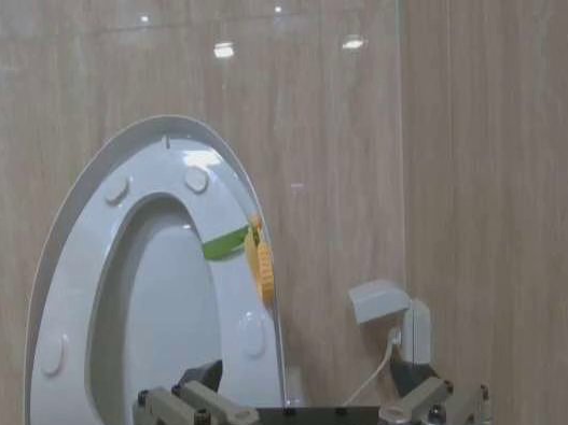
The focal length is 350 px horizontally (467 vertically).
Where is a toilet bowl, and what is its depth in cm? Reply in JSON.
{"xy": [148, 293], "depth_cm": 57.7}
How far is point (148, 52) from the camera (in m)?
0.805
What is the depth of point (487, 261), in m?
0.492
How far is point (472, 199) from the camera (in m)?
0.527
